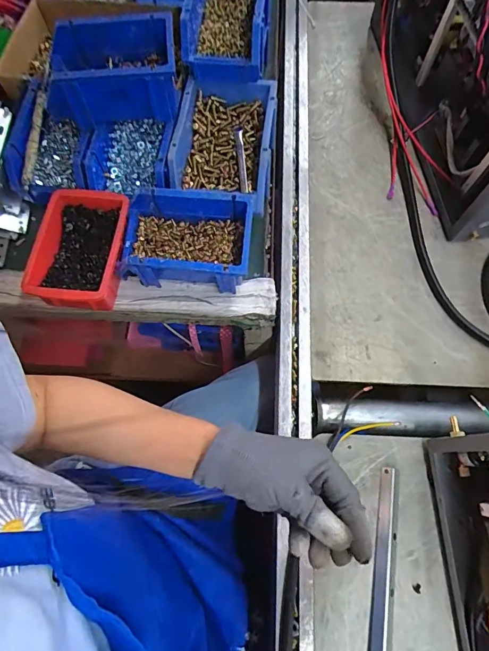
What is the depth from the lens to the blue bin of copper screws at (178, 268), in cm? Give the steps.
Edge pixels: (123, 243), (250, 242)
True size parallel to the image plane ≈ 15.5 cm
Apparent size = √((250 − 123)² + (243 − 242)²) = 127 px
Focal length ≈ 400 px
Depth = focal length × true size / apparent size = 400 × 15.5 / 127 = 48.8 cm
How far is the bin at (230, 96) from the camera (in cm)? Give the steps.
Edge pixels: (258, 80), (258, 214)
True size parallel to the image plane ≈ 17.7 cm
Apparent size = 214 − 80 = 134 px
Depth = focal length × true size / apparent size = 400 × 17.7 / 134 = 52.8 cm
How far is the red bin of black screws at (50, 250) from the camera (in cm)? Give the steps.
Edge pixels: (80, 189), (64, 306)
True size parallel to the image plane ≈ 14.8 cm
Apparent size = √((80 − 64)² + (306 − 189)²) = 118 px
Depth = focal length × true size / apparent size = 400 × 14.8 / 118 = 50.2 cm
